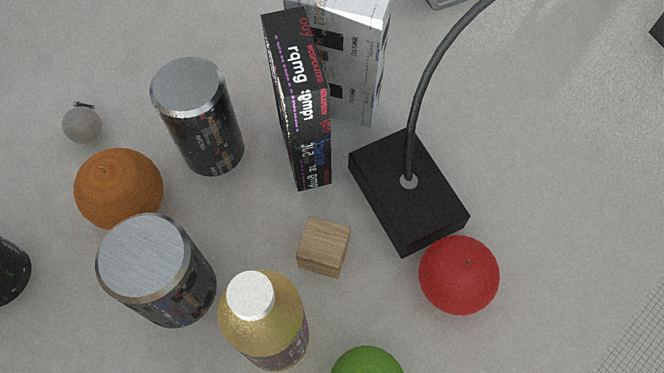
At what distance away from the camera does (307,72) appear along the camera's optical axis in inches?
16.16

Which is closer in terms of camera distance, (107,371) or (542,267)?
(107,371)

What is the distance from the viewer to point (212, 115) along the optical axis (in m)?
0.468

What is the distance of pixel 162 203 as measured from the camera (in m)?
0.549

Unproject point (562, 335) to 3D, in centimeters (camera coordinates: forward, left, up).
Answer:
(49.0, -21.2, -13.8)

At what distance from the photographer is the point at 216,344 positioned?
0.489 metres

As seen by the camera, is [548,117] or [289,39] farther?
[548,117]

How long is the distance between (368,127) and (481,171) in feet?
0.425

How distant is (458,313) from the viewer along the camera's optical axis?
0.463 m

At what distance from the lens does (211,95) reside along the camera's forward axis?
1.507 ft

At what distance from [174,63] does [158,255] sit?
0.577 ft

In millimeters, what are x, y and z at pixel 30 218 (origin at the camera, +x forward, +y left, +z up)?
(543, 309, -33)

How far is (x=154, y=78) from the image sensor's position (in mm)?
468

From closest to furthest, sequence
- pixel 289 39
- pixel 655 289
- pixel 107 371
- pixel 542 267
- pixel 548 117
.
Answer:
pixel 289 39 → pixel 107 371 → pixel 542 267 → pixel 548 117 → pixel 655 289

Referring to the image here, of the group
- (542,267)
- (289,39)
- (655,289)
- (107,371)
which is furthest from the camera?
(655,289)

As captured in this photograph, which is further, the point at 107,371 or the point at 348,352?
the point at 107,371

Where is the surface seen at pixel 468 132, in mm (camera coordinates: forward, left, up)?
(583, -150, 60)

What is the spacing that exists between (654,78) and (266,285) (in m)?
0.528

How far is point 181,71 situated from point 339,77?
0.149 m

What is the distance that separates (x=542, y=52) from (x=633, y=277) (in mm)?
276

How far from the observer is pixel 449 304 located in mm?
456

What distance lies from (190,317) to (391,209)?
0.687 feet

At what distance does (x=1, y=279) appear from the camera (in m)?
0.473
